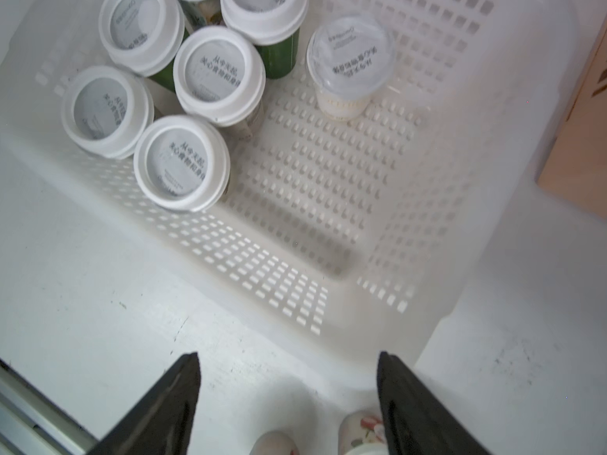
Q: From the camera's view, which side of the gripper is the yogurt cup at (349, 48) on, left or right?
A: Right
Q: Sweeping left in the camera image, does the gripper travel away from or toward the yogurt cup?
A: Away from
